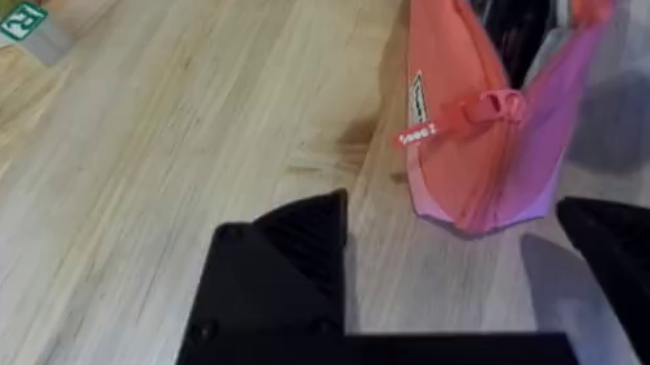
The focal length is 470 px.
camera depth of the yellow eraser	no yellow eraser in this image
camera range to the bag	20.8 centimeters
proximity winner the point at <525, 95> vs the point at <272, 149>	the point at <525, 95>
